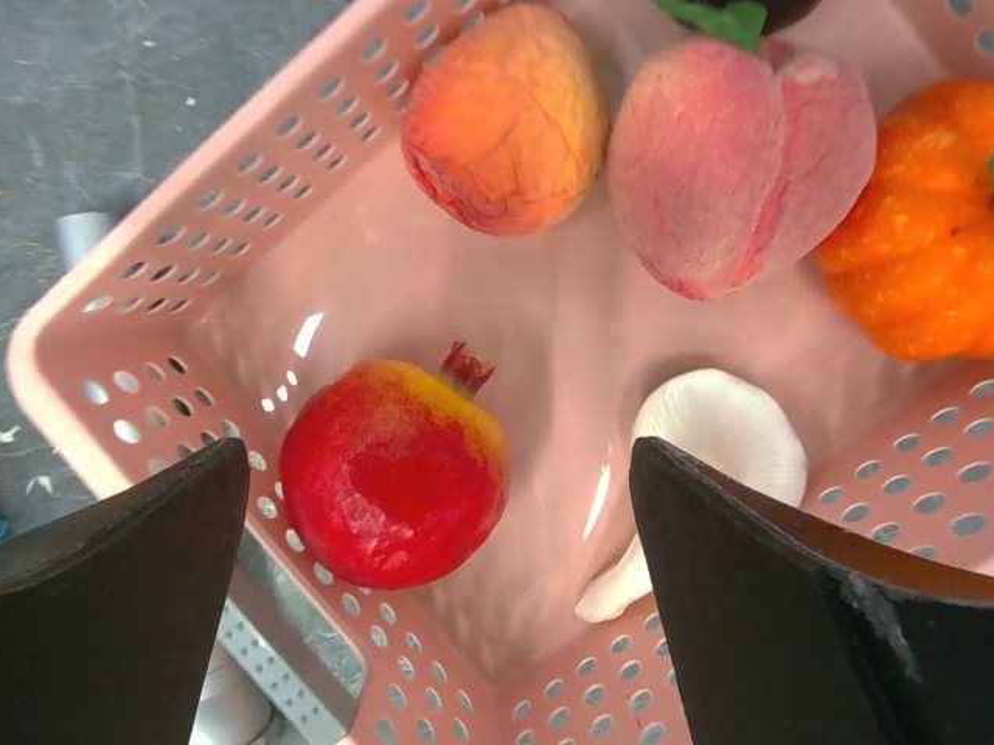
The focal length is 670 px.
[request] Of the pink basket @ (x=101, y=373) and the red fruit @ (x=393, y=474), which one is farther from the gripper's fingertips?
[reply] pink basket
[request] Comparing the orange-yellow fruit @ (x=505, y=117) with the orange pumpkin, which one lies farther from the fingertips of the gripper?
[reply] orange pumpkin
